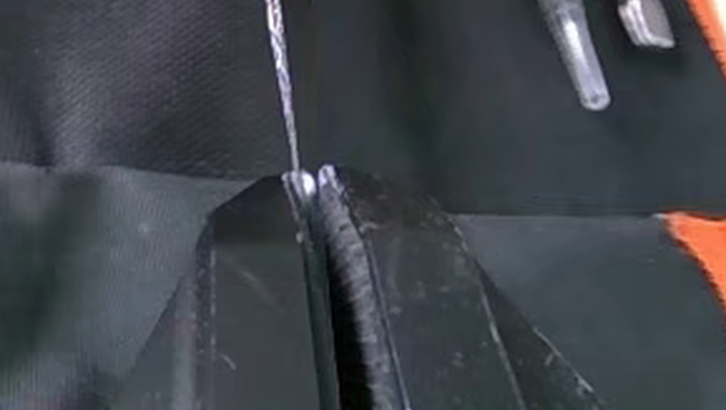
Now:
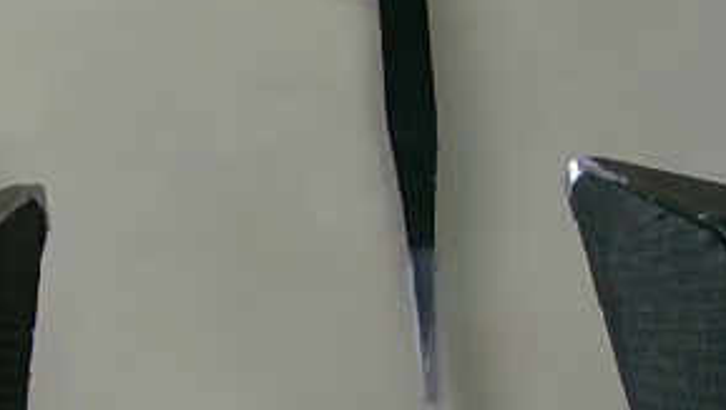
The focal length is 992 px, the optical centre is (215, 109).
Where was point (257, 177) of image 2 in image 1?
out of view
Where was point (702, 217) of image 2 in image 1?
on the gripper
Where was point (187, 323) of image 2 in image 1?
out of view
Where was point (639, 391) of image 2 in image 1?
on the gripper
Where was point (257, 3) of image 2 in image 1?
out of view
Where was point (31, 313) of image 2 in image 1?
on the gripper
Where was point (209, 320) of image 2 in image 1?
out of view
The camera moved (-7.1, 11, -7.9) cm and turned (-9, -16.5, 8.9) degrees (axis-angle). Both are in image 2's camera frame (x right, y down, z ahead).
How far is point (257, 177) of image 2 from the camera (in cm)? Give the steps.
Same point in image 1: out of view, so can't triangulate
Depth ~ 14.6 cm
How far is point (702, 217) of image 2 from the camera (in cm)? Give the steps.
Same point in image 1: it moves with the camera, so can't triangulate
Depth ~ 7.9 cm
